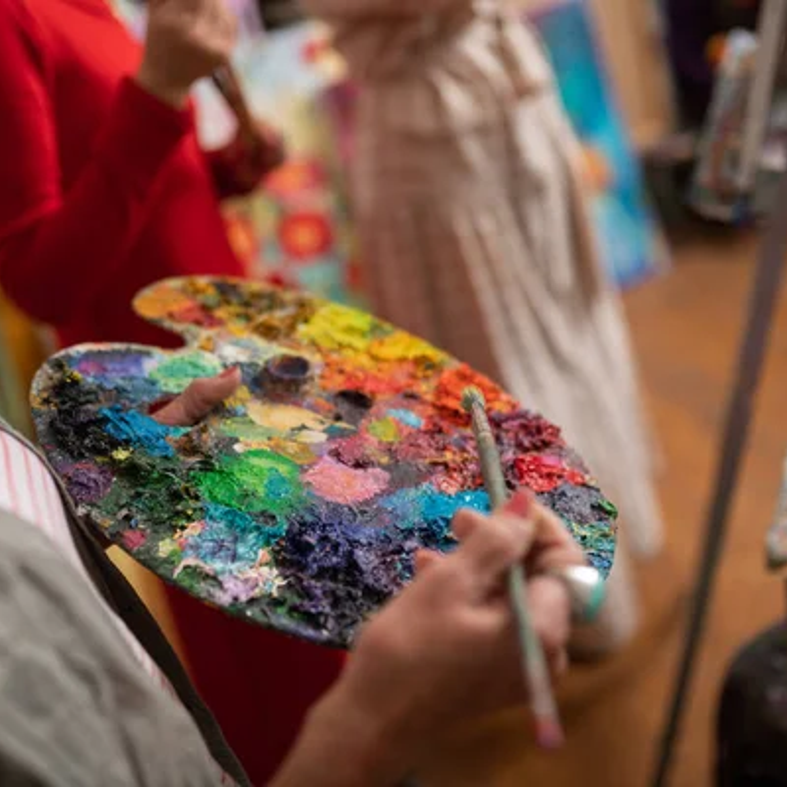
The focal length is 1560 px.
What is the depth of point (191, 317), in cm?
120.4
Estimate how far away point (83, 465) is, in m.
1.02
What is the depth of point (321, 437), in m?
1.07
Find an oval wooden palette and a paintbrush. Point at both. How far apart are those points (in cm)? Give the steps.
Oval wooden palette: pixel (292, 453), depth ≈ 105.5 cm
Paintbrush: pixel (516, 579), depth ≈ 87.6 cm
Gap in the image plane ≈ 14.8 cm
Depth gap = 105.5 - 87.6 = 17.9 cm
Straight-line distance = sqrt(gap in the image plane^2 + depth gap^2) = sqrt(14.8^2 + 17.9^2) = 23.2 cm
